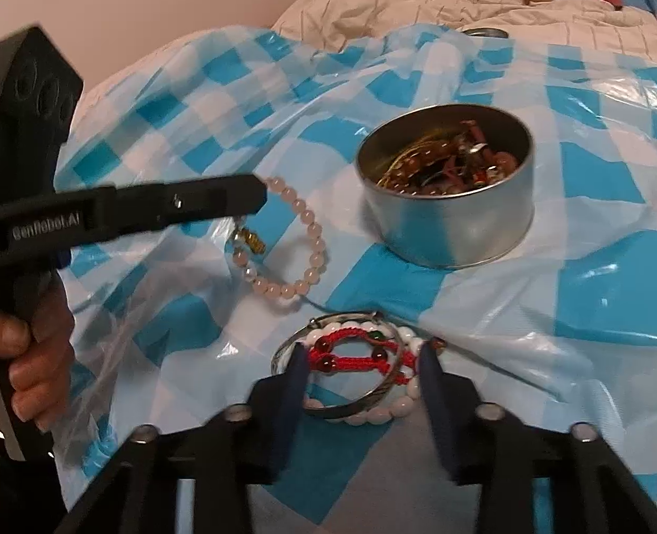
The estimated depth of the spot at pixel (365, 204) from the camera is 21 centimeters.
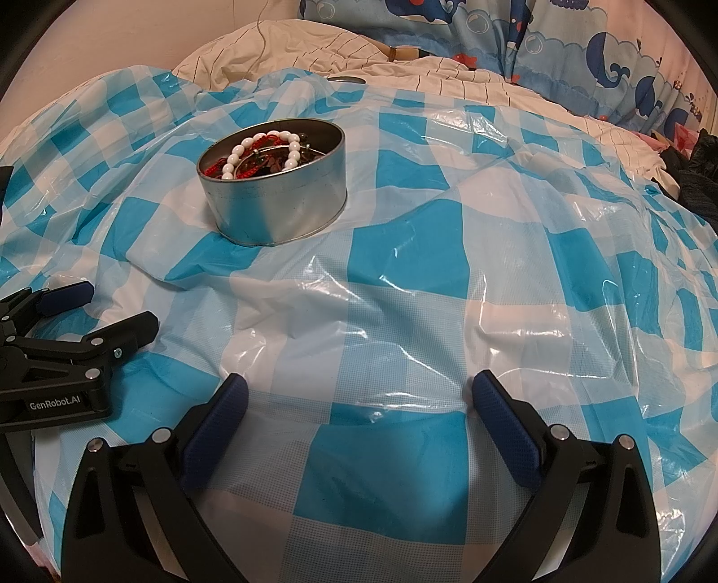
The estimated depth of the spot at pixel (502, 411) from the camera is 8 centimeters.
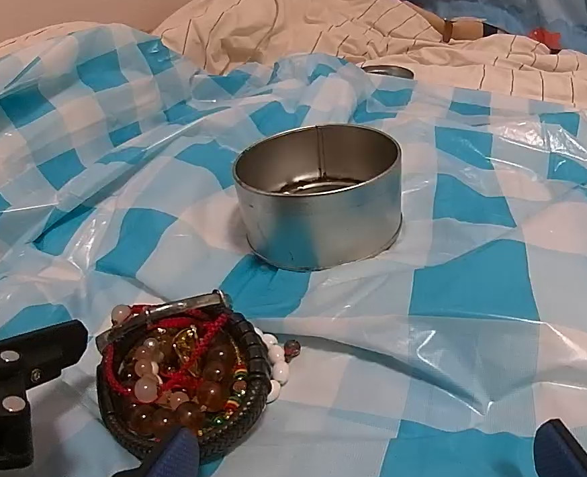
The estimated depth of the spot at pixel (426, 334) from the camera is 17 centimeters.
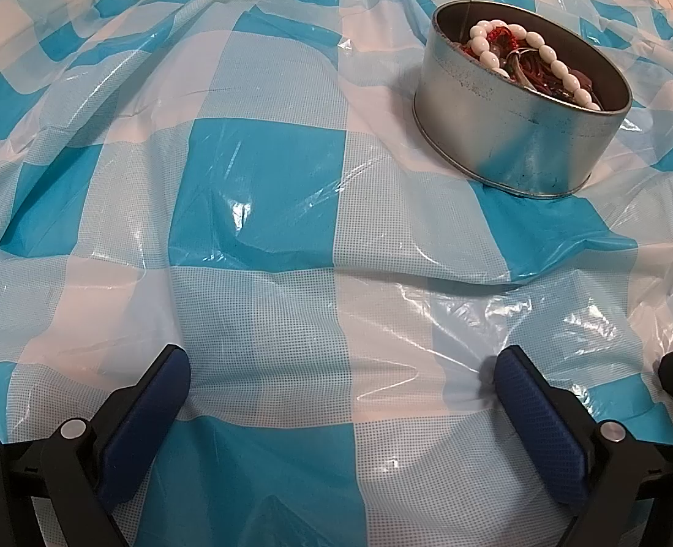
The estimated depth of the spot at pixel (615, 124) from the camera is 11 centimeters.
